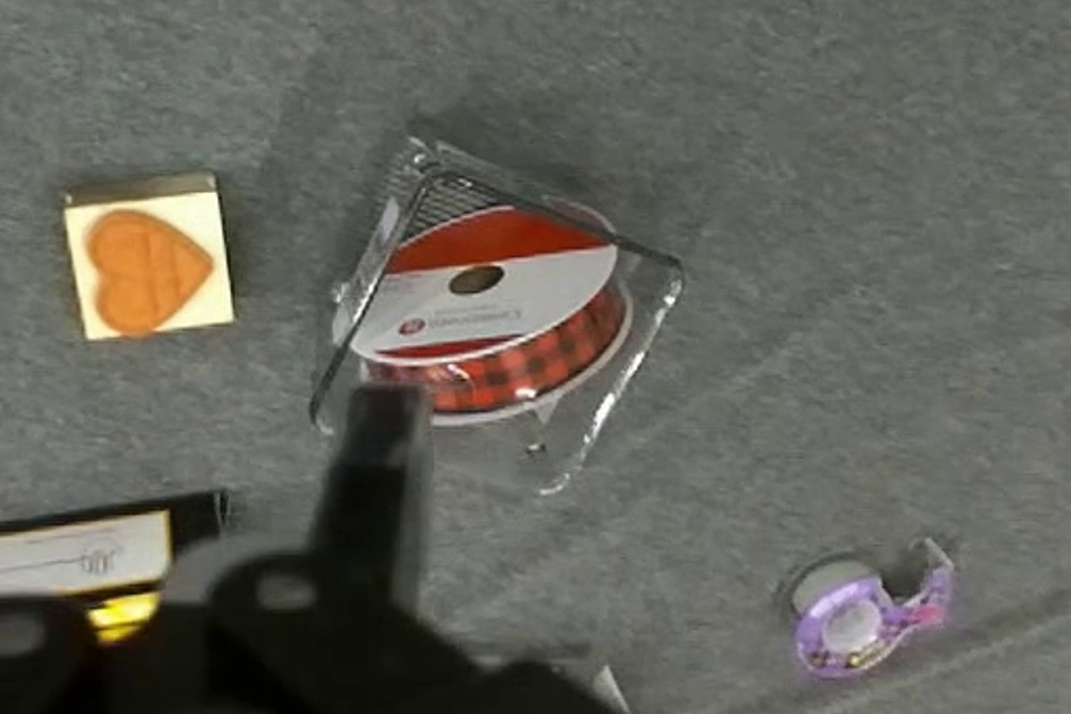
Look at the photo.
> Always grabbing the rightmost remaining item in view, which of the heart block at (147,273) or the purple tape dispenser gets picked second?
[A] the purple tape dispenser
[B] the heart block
[B]
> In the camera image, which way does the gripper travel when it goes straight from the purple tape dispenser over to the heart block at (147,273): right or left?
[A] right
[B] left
[B]
